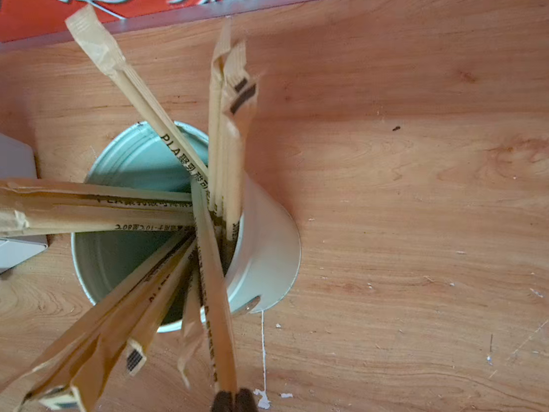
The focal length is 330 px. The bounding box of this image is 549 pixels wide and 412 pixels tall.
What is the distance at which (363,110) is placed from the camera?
31.8cm

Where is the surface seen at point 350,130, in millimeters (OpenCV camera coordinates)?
(66, -64, 317)

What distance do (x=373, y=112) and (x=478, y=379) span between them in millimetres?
212

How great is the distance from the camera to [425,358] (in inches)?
10.42

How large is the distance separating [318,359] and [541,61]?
11.08 inches

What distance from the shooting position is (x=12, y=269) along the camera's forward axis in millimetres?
382

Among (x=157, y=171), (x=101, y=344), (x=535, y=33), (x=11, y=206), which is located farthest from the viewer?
(x=535, y=33)

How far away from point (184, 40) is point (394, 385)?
38.7cm

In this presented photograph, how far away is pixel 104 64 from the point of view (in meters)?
0.133

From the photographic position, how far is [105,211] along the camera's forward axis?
0.180 m

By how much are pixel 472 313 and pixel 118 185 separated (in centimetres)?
26.7

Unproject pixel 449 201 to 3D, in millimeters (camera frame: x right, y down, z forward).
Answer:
(136, -3, 285)

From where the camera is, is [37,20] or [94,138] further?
[37,20]

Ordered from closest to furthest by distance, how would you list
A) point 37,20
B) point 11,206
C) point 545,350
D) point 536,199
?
point 11,206, point 545,350, point 536,199, point 37,20

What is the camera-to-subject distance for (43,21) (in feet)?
1.485

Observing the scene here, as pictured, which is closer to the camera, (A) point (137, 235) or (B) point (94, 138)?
(A) point (137, 235)

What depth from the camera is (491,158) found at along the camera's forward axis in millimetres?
285

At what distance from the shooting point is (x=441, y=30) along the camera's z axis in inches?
12.45

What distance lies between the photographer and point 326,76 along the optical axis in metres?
0.334

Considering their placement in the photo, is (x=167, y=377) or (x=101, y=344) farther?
(x=167, y=377)

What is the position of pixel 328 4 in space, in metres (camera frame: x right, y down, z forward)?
(0.050, -0.187, 0.349)

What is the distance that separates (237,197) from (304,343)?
188 mm

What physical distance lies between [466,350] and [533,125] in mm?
168
